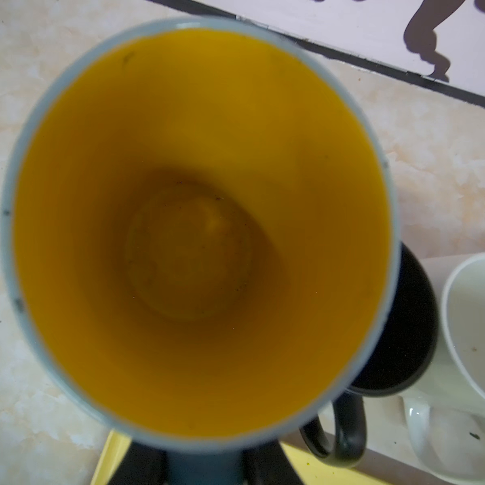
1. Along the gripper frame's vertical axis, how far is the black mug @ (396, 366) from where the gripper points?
down 33 millimeters
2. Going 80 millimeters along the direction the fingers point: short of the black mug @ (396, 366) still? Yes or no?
no
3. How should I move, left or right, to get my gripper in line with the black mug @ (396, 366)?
right
